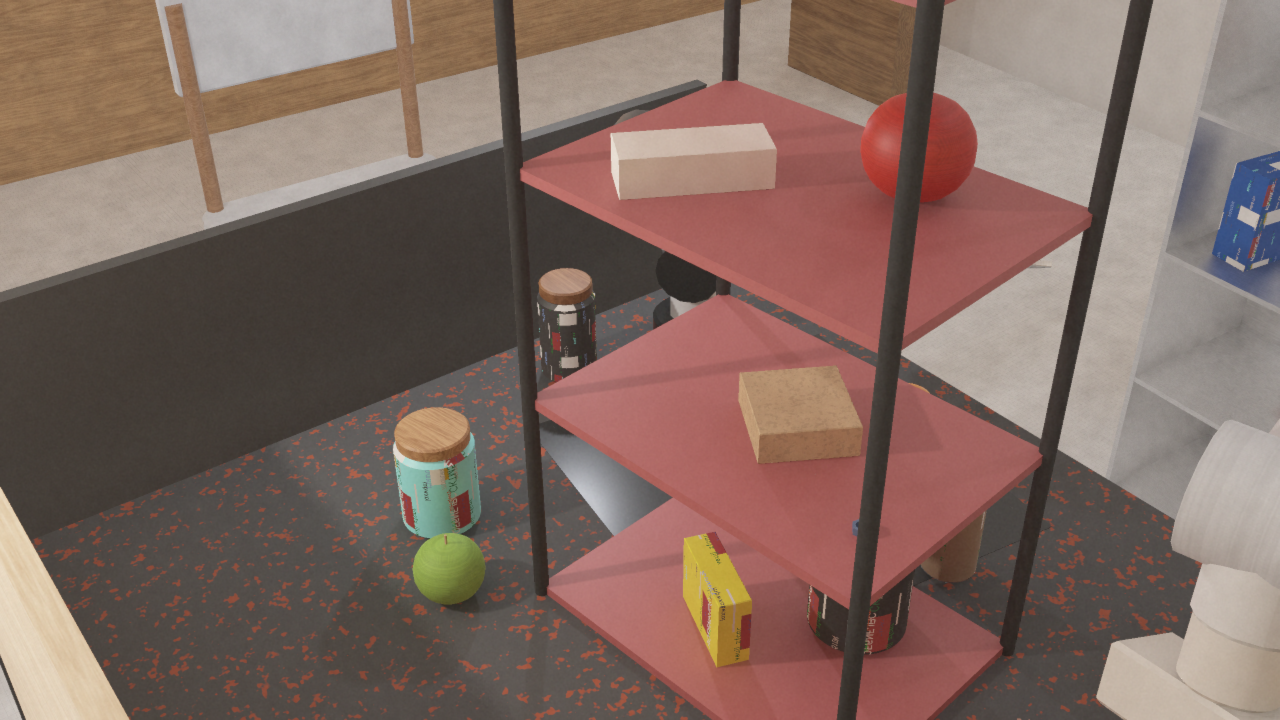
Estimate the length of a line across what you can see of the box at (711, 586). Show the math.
Actual size ~ 11.7 cm
Edges: (688, 537), (746, 659)
Size in pixels = sqrt((746 - 688)**2 + (659 - 537)**2) = 135 px
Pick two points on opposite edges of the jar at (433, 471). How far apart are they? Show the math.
Actual size ~ 7.5 cm
Edges: (397, 477), (476, 466)
Size in pixels = sqrt((476 - 397)**2 + (477 - 466)**2) = 80 px
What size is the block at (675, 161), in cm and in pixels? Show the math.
Actual size ~ 12.0 cm
Edges: (611, 166), (776, 155)
Size in pixels = sqrt((776 - 611)**2 + (166 - 155)**2) = 165 px
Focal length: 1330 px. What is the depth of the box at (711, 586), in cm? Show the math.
Depth = focal length * actual size / size in pixels = 1330 * 11.7 / 135 = 115.3 cm
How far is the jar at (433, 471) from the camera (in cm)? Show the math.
Depth = focal length * actual size / size in pixels = 1330 * 7.5 / 80 = 124.7 cm
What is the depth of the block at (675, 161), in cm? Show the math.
Depth = focal length * actual size / size in pixels = 1330 * 12.0 / 165 = 96.7 cm
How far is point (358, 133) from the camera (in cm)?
364.2
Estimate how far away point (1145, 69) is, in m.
3.56
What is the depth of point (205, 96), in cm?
358.6
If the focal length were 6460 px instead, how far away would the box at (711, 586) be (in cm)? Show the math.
Depth = focal length * actual size / size in pixels = 6460 * 11.7 / 135 = 559.9 cm
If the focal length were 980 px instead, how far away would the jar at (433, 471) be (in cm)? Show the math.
Depth = focal length * actual size / size in pixels = 980 * 7.5 / 80 = 91.9 cm
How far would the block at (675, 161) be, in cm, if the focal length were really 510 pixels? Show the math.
Depth = focal length * actual size / size in pixels = 510 * 12.0 / 165 = 37.1 cm
